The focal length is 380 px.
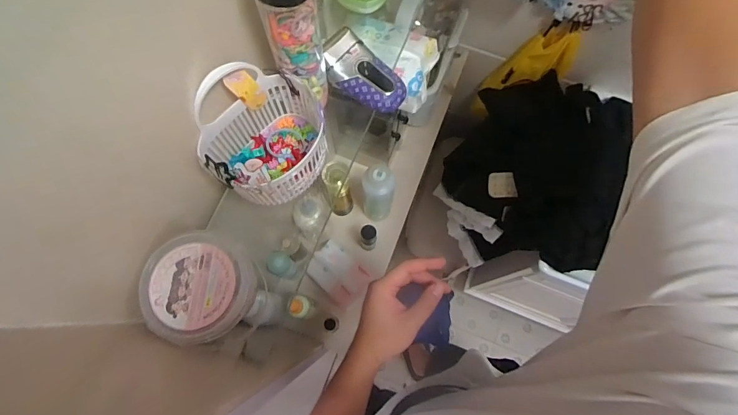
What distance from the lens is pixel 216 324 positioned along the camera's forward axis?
1.058 ft

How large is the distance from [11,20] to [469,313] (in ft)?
5.036

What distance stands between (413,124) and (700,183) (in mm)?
647

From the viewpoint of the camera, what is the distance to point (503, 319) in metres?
1.507

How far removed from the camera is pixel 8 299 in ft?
0.786

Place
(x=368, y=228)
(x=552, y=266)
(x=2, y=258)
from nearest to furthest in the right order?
(x=2, y=258) < (x=368, y=228) < (x=552, y=266)

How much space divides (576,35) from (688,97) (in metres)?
0.599

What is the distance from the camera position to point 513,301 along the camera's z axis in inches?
49.26

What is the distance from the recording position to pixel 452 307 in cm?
152.7

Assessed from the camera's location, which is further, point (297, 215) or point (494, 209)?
point (494, 209)

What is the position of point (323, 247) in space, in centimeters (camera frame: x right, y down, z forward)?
(-8.9, 7.7, 74.3)

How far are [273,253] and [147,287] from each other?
0.360 metres

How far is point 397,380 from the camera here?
1412 millimetres

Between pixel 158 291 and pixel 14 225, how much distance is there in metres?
0.115

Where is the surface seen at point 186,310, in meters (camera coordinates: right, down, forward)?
(-0.155, 0.088, 0.325)

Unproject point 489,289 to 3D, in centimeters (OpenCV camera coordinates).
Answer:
(41.6, 28.3, 131.8)

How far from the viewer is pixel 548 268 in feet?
2.670

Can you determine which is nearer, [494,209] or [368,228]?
[368,228]

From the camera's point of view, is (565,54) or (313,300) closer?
(313,300)

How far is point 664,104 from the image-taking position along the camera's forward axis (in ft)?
0.953

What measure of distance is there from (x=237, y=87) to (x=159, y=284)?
19.0 centimetres

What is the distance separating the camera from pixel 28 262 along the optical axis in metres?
0.253

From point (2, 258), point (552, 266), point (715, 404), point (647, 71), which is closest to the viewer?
point (715, 404)
